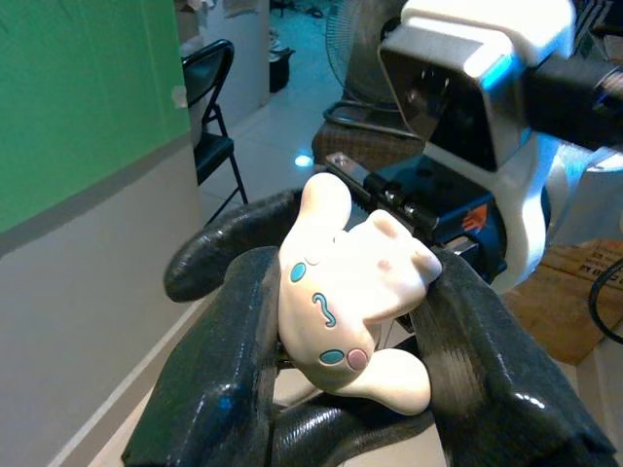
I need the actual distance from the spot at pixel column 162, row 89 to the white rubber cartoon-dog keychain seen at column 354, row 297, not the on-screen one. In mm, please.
approx 764 mm
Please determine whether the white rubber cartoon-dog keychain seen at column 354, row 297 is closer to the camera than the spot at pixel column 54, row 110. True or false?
true
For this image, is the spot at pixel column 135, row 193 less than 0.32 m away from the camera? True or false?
false
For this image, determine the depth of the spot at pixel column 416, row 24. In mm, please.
It's 118 mm away.
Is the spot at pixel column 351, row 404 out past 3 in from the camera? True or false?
true
